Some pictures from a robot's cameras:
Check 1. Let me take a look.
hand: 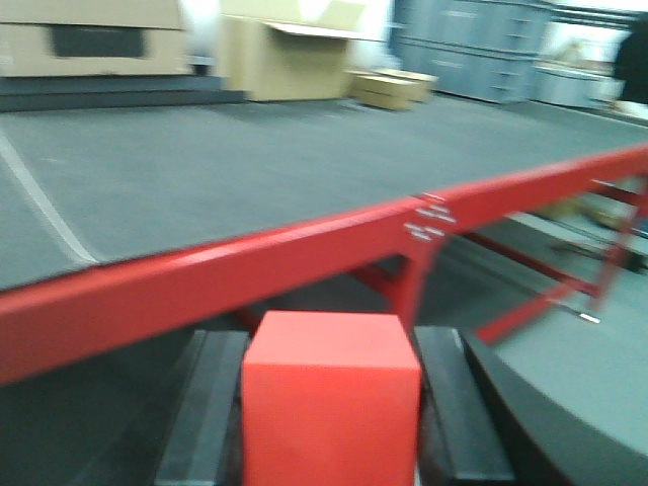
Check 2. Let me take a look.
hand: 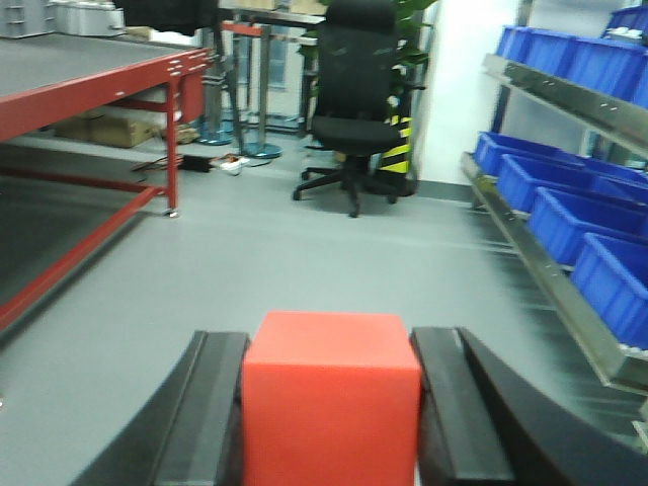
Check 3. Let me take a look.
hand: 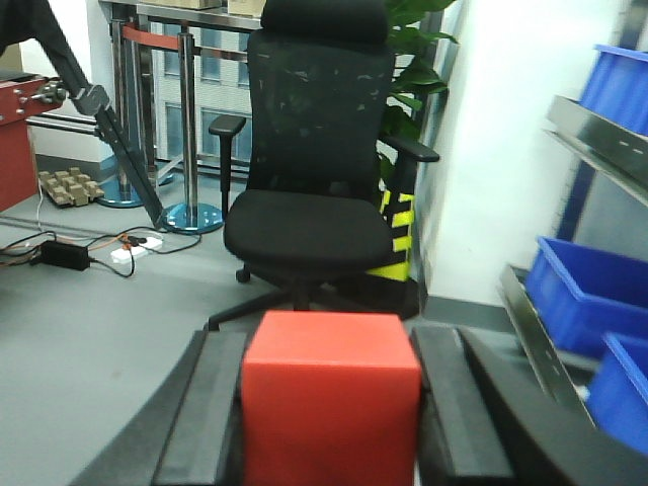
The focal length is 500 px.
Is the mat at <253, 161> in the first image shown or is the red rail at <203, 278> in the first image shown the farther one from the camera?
mat
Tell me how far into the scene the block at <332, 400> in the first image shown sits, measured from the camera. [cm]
9.5
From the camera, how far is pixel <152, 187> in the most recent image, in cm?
220.7
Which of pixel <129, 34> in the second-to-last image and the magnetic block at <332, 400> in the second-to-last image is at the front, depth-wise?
magnetic block at <332, 400> in the second-to-last image
